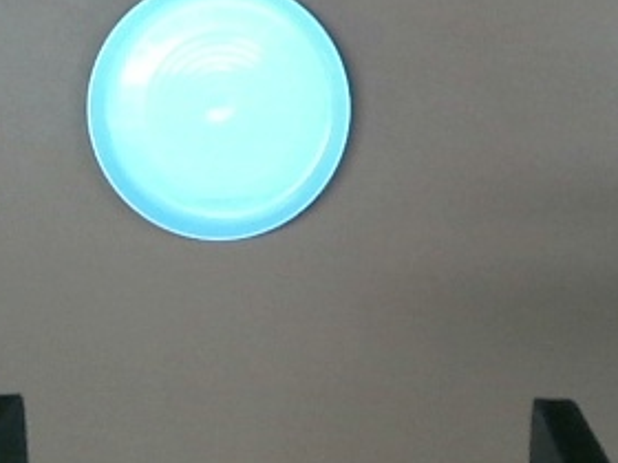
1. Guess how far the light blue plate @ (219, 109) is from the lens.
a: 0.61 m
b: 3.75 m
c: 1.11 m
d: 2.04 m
a
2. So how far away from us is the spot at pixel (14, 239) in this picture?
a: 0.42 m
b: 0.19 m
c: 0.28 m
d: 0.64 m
d
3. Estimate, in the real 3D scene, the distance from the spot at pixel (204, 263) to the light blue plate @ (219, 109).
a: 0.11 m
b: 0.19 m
a
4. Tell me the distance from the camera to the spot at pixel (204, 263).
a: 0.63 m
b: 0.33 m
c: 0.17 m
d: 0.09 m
a
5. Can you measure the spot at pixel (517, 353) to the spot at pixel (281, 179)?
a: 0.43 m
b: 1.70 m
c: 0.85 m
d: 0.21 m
d
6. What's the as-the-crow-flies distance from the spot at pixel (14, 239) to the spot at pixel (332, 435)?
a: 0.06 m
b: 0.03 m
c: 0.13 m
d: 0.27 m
d
